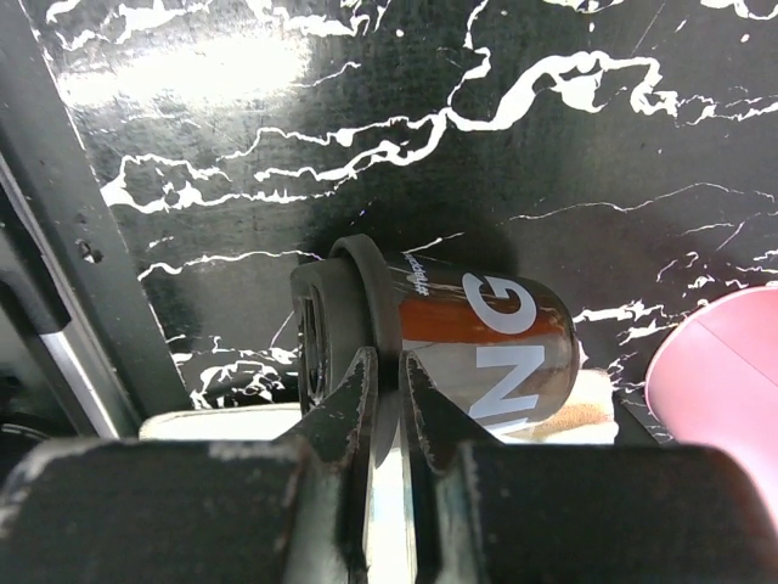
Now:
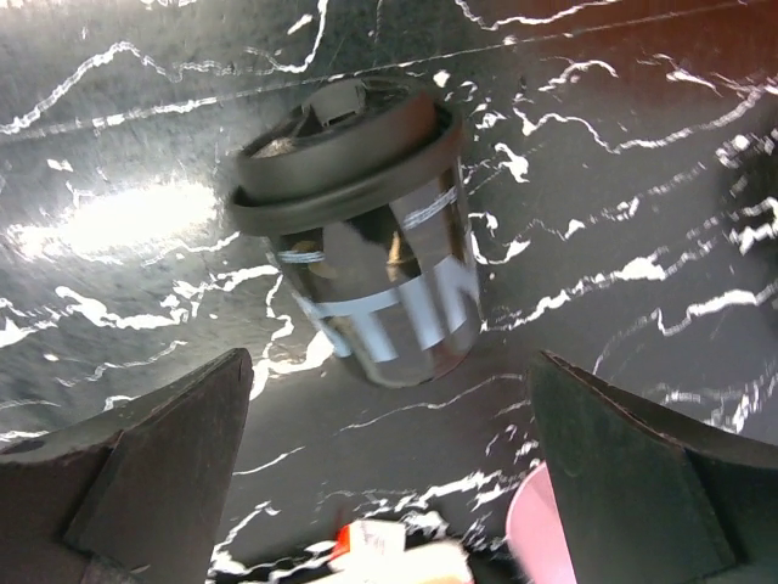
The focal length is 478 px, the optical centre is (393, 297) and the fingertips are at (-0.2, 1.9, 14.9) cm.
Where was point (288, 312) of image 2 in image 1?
[489, 44]
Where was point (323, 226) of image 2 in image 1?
out of view
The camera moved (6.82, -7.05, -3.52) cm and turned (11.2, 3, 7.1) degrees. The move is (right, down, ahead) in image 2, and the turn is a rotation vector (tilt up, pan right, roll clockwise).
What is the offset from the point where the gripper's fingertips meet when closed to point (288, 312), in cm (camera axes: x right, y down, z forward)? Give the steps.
In image 1: (489, 44)
Lens distortion: small
With the camera's turn undone = (489, 44) rotated by (-11.2, -3, -7.1) degrees = (433, 147)
Shift in y = 147 - 312 = -165 px
Pixels from centre = 147 - 297 = -150 px
Depth = (focal length * move down - pixels from centre * move ahead) / shift = (478 * (-7.05) - (-150) * (-3.52)) / (-165) = (-3369.9 - 528) / (-165) = -3897.9 / (-165) = 23.6 cm
Right of the camera = (x - centre x) * depth / focal length = (288 - 393) * 23.6 / 478 = -5.2 cm
Down from the camera = (y - centre y) * depth / focal length = (312 - 297) * 23.6 / 478 = 0.7 cm
Offset = (right, down, depth) - fingertips = (-5.2, 0.7, 23.6) - (-0.2, 1.9, 14.9) = (-5.0, -1.2, 8.7) cm
Between the fingers? no
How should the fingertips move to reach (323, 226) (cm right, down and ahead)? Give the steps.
In image 1: out of view, so can't triangulate
Depth ~ 14.9 cm
Right of the camera = (x - centre x) * depth / focal length = (323 - 393) * 14.9 / 478 = -2.2 cm
Down from the camera = (y - centre y) * depth / focal length = (226 - 297) * 14.9 / 478 = -2.2 cm
Offset = (right, down, depth) - fingertips = (-2.2, -2.2, 14.9) - (-0.2, 1.9, 14.9) = (-2.0, -4.1, 0.0) cm
Between the fingers? no
